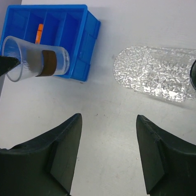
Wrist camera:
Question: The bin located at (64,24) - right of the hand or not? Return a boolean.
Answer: false

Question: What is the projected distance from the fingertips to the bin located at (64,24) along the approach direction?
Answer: 38.8 cm

